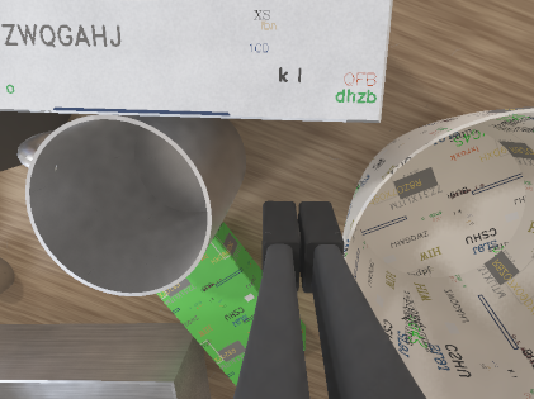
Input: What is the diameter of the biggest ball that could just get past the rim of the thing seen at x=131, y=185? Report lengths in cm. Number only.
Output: 8
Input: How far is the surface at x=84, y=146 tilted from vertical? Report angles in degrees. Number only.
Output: 0
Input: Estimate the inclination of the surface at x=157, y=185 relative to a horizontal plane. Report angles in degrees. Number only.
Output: 0
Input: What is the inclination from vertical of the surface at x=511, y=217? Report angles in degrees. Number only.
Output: 90
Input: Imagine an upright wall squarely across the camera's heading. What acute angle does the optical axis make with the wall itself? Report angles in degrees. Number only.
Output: 20
